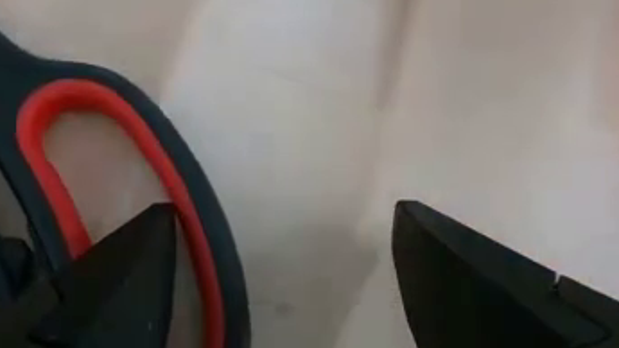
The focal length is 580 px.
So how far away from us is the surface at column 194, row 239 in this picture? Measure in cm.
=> About 10.2 cm.
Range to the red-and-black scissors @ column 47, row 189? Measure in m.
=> About 0.100 m.
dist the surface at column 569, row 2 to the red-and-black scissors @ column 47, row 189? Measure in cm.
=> About 12.1 cm.
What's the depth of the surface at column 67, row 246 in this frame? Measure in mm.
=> About 98 mm.
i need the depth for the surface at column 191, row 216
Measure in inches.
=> About 4.0 in.
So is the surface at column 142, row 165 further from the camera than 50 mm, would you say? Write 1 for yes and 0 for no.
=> 1
